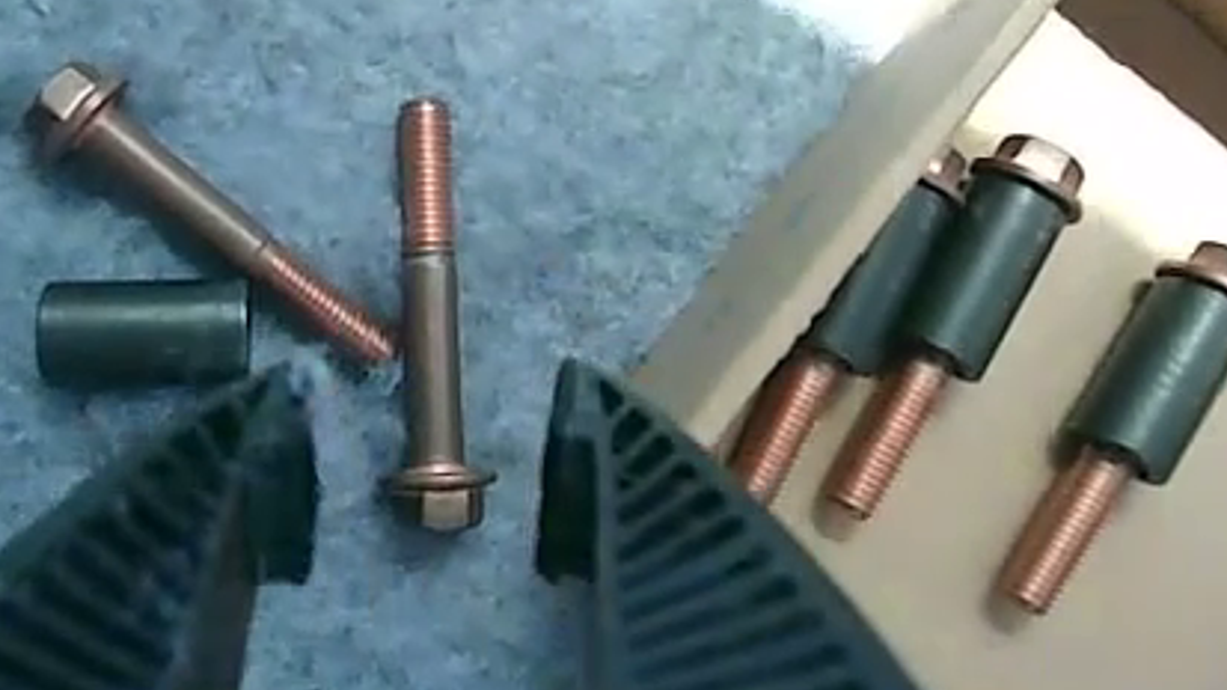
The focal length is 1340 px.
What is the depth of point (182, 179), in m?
0.23
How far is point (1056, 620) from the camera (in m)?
0.25
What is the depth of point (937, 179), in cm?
23.5
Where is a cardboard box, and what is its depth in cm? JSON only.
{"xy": [1142, 22], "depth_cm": 26.3}
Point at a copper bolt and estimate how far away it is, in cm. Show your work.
Pixel: (1076, 507)
Edge pixels: (1014, 602), (1110, 452)
Size in the image = √((1110 − 1014)² + (602 − 452)²) = 178 px
Physical size ≈ 3.2 cm
Distance = focal length × physical size ÷ size in the image = 1340 × 3.2 ÷ 178 = 24.1 cm
